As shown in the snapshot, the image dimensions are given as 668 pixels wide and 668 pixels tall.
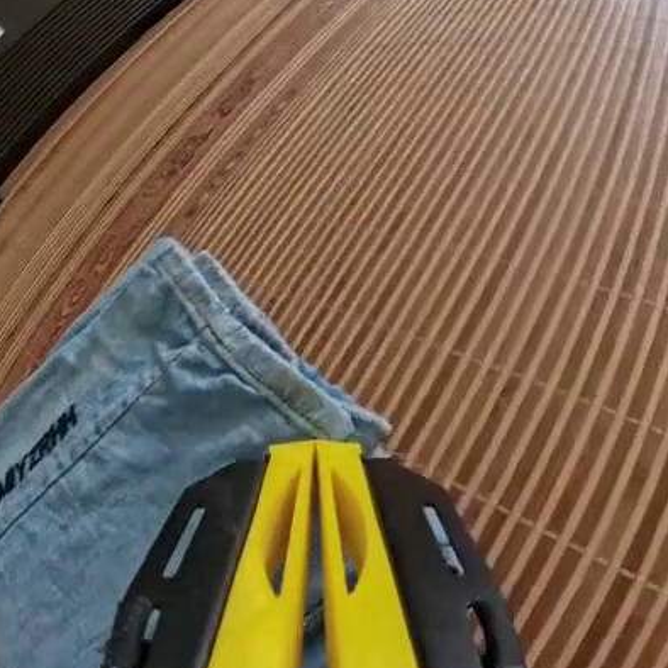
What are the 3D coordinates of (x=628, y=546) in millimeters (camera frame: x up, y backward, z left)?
(-127, -248, -187)

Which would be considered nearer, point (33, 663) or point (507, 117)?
point (33, 663)

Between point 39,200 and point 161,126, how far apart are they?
49.9 centimetres

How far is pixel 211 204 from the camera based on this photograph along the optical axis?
681mm

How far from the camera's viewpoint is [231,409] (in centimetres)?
38.9

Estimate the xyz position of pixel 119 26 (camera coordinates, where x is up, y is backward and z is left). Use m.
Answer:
(1.709, -2.185, 1.136)

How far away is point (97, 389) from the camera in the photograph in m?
0.459

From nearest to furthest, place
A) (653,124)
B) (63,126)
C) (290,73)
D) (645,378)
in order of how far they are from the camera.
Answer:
(645,378), (653,124), (290,73), (63,126)

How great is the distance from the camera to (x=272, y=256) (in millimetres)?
550

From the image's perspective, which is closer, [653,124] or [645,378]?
[645,378]

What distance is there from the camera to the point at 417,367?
0.385m

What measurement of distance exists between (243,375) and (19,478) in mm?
300

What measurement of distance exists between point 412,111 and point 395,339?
34.8 centimetres

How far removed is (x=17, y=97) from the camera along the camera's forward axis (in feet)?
6.402

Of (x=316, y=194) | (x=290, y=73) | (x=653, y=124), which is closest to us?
(x=653, y=124)

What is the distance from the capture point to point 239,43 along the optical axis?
1081mm

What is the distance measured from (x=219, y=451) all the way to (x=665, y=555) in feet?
1.102

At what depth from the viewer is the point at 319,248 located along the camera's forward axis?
20.55 inches

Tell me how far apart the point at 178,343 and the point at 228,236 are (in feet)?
0.730

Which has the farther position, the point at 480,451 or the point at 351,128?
the point at 351,128

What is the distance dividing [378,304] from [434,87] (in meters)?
0.357

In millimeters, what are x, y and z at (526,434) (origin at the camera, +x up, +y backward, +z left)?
(-68, -318, -137)

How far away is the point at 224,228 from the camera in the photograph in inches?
24.84
